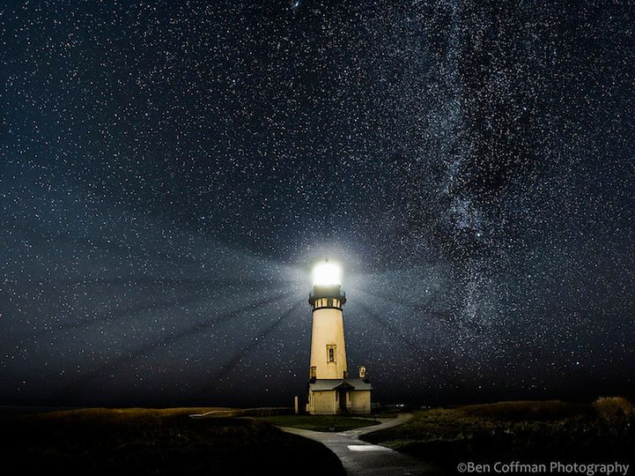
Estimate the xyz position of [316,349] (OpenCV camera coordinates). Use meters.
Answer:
(-0.09, 11.45, 45.53)

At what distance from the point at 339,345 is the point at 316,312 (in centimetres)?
411

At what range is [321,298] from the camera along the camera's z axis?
1821 inches

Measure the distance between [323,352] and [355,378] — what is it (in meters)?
4.04

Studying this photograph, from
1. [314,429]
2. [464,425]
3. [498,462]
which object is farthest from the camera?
[314,429]

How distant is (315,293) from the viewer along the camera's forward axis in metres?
46.7

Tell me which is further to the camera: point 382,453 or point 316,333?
point 316,333

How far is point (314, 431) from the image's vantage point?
24578mm

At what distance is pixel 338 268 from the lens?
157 feet

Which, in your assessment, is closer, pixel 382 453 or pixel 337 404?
pixel 382 453

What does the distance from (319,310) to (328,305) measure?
3.97ft

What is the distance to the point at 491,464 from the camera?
35.4 ft

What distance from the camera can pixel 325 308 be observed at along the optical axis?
46.0 meters

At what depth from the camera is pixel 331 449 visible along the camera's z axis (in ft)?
51.4

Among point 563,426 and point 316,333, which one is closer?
point 563,426

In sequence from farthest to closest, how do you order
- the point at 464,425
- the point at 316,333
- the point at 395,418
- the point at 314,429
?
the point at 316,333 → the point at 395,418 → the point at 314,429 → the point at 464,425

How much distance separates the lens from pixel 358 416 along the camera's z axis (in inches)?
1526

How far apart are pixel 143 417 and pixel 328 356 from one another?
2614cm

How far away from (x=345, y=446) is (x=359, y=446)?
0.53 meters

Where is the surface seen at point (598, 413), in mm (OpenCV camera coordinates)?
(13016, 8140, 20516)

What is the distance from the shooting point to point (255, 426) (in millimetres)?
18594

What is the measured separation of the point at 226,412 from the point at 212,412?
58.2 inches

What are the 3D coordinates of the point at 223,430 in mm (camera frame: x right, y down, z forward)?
(-3505, 7157, 16469)
